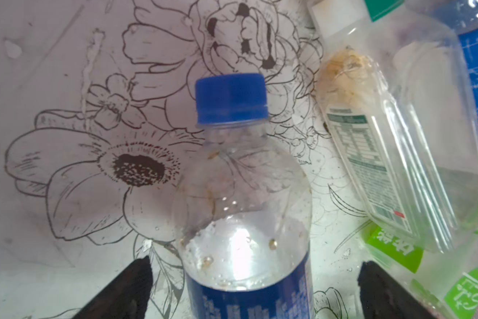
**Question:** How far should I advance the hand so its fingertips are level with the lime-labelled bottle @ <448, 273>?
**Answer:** 2.8 cm

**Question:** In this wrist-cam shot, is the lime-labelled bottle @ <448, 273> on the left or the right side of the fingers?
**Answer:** Right

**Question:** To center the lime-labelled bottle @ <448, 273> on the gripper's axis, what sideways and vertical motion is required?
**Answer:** Right by 10.9 cm and down by 4.0 cm

